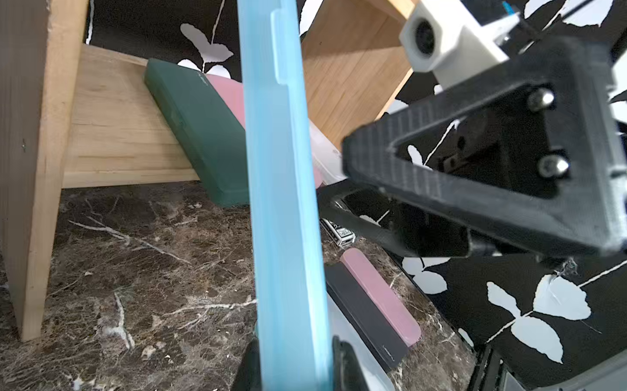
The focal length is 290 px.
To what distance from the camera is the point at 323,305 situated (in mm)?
78

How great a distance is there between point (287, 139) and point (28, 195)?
230 millimetres

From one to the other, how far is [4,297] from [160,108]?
250 millimetres

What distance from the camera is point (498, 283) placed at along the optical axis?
0.741 meters

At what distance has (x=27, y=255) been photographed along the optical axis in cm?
22.5

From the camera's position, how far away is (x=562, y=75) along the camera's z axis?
0.303 ft

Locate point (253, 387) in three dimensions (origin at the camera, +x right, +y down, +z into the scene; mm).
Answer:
(-15, 46, 75)

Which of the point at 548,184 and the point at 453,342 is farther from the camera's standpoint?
the point at 453,342

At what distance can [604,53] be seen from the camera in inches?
3.65

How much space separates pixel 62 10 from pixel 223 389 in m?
0.380

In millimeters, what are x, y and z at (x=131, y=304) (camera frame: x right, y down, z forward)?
(-231, 129, 367)

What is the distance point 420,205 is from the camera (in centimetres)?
9.7

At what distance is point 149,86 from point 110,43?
0.796ft

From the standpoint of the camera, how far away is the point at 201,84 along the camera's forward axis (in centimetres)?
34.3

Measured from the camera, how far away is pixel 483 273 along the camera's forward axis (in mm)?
759

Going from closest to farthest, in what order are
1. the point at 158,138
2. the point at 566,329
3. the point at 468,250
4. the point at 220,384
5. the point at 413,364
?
the point at 468,250 → the point at 158,138 → the point at 220,384 → the point at 413,364 → the point at 566,329

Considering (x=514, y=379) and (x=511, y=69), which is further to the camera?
(x=514, y=379)

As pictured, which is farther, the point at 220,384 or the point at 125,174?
the point at 220,384

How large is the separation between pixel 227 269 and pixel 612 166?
47.5 centimetres

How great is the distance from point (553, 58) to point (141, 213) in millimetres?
520

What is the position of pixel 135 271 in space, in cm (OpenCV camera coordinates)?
(-24.6, 9.7, 39.9)

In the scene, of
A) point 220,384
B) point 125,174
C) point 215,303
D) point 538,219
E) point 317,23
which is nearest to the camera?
point 538,219

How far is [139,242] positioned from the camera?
16.97 inches
